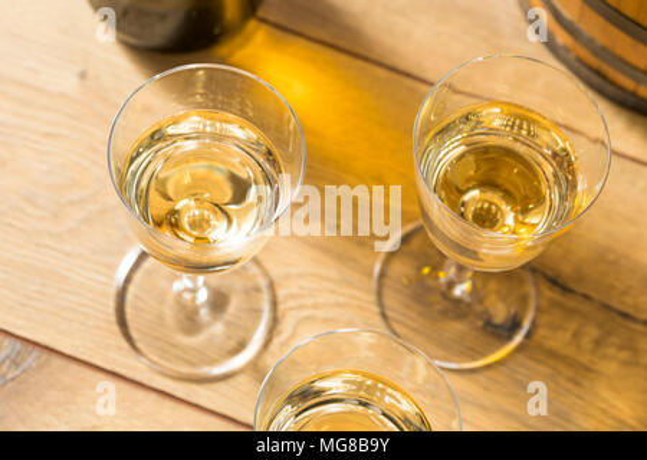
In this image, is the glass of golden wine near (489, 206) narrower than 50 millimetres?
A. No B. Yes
A
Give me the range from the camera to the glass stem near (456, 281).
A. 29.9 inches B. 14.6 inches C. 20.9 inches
C
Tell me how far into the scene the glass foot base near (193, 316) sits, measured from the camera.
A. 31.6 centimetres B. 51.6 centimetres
B
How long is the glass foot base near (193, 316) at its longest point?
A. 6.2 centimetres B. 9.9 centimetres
A
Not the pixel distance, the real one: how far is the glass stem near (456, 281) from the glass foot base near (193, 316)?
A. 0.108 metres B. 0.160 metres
A
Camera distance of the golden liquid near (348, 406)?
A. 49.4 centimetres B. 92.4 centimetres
A
